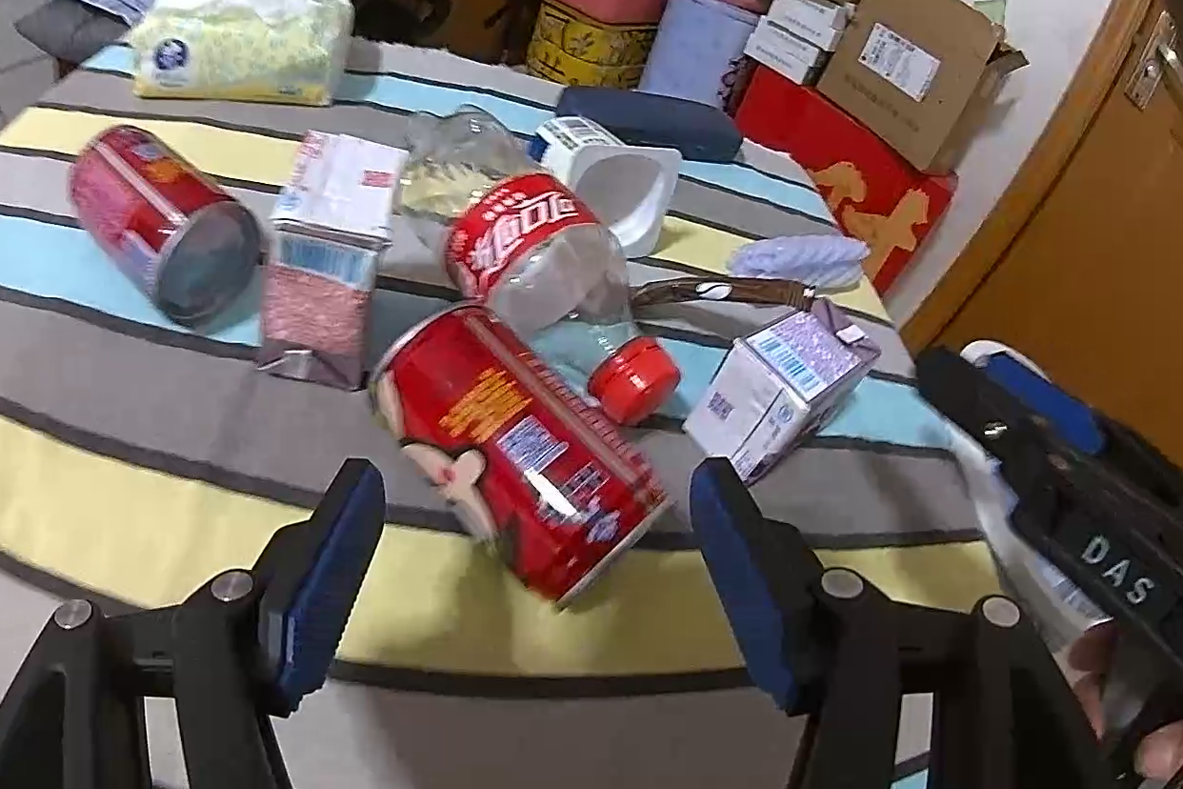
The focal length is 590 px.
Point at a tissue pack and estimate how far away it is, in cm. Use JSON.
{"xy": [244, 43], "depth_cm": 27.4}
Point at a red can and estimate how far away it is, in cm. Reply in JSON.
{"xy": [519, 456], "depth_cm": 14.2}
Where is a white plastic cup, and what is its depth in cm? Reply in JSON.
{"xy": [625, 189], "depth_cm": 27.1}
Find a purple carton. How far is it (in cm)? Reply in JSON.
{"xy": [781, 395], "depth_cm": 18.0}
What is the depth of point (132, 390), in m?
0.16
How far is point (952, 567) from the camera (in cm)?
20.1
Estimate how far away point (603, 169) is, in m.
0.25
